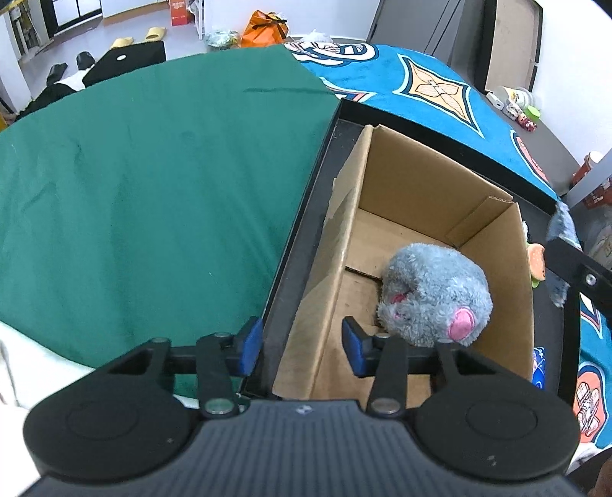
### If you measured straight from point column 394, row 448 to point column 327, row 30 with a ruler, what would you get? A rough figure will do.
About 1688 millimeters.

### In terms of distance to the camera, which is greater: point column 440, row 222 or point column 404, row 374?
Point column 440, row 222, it's more distant.

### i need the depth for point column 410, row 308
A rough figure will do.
171 millimeters.

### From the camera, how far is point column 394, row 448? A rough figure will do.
About 45 millimeters from the camera.

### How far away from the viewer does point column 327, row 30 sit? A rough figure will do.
Its depth is about 1179 millimeters.

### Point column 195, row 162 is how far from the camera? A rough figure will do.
284 millimeters, roughly.

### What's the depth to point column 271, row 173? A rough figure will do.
288 millimeters or so.

